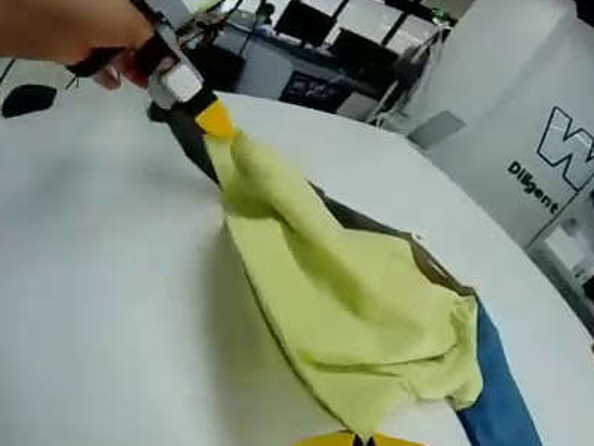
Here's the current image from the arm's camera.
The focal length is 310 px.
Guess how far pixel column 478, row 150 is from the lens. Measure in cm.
225.3cm.
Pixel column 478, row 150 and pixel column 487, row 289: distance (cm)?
227.2cm.
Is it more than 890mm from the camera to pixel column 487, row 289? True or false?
False.
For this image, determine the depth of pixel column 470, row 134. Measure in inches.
90.3in.
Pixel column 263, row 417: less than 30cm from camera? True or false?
True.
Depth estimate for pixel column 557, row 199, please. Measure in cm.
180.6cm.
